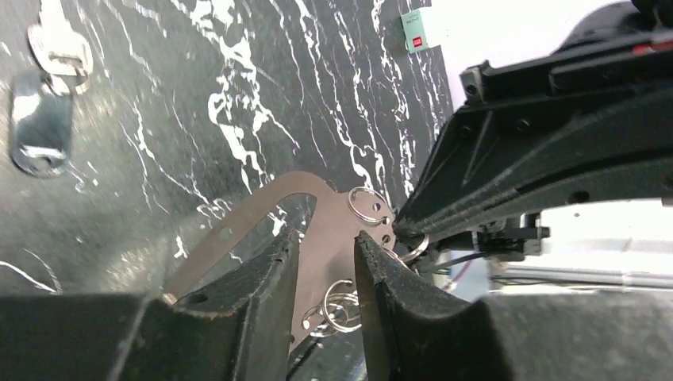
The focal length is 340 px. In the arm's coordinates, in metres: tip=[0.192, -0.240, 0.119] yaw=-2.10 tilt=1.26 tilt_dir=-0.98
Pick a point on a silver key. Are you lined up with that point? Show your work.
Silver key: at (62, 48)
Spot straight below the gripper: (213, 236)
Gap right in the picture ≈ -0.074 m
Gap up in the picture ≈ 0.090 m
Picture right, in the arm's axes = (cos(yaw), sin(yaw)) = (cos(-2.10), sin(-2.10)) = (-0.505, -0.863)
Picture up, in the arm's axes = (-sin(yaw), cos(yaw)) = (0.863, -0.505)
Move = gap right * picture right + gap up * picture up = -0.074 * (-0.505, -0.863) + 0.090 * (0.863, -0.505) = (0.115, 0.018) m
Target = tip + move = (0.192, -0.240) + (0.115, 0.018) = (0.307, -0.222) m
Distance to move = sqrt(0.115^2 + 0.018^2) = 0.116 m
Lined up (within 0.02 m)? 0.116 >= 0.02, so no
